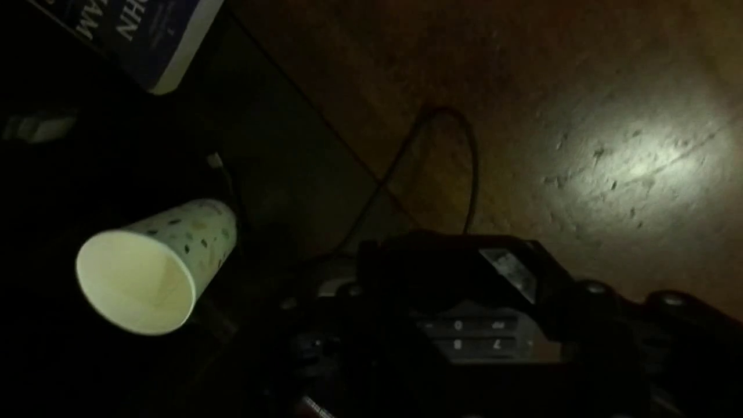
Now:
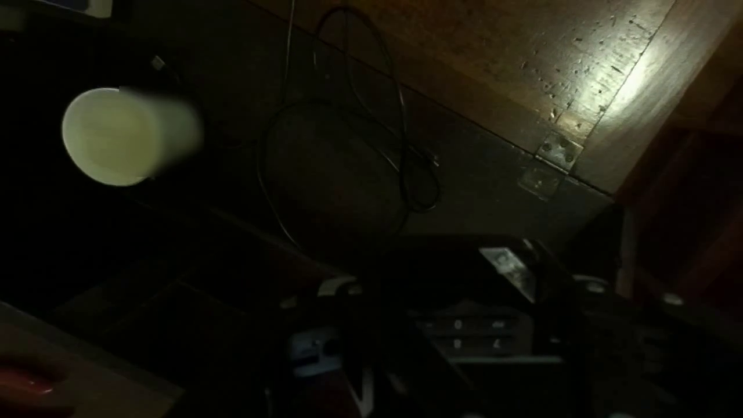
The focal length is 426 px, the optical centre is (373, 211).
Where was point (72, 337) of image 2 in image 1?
out of view
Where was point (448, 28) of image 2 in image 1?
hidden
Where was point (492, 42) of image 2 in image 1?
hidden
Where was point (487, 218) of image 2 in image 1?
out of view
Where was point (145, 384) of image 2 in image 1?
out of view
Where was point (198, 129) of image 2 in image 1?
[233, 241]
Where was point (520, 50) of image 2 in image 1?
hidden
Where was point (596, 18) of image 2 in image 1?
hidden
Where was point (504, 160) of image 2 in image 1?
hidden
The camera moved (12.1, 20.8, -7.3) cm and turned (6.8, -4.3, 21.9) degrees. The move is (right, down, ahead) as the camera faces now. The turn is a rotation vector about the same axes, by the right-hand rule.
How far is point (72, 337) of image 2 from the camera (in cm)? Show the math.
Match in image 1: out of view, so can't triangulate
Depth by eye ≈ 26.8 cm
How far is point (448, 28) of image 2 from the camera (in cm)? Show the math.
Match in image 1: hidden, so can't triangulate
Depth by eye ≈ 43.2 cm
